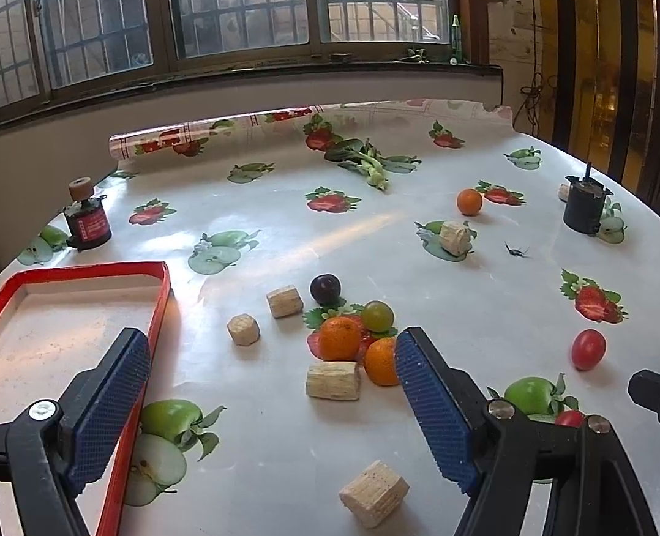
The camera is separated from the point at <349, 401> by 0.26 m.
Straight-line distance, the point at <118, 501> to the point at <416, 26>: 1.80 m.
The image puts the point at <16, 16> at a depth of 1.07 m.
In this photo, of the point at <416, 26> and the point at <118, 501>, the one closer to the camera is the point at <118, 501>.
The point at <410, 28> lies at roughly 1.41 m from the camera.
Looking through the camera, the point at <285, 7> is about 1.31 m away.
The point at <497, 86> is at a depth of 1.36 m.
